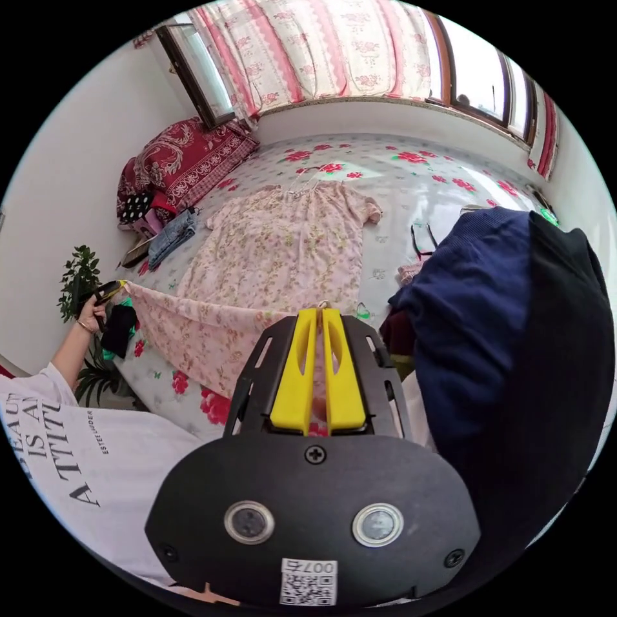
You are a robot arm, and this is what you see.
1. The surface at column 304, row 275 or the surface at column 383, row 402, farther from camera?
the surface at column 304, row 275
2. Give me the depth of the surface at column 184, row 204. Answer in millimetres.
953 millimeters
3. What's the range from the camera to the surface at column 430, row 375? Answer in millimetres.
175 millimeters
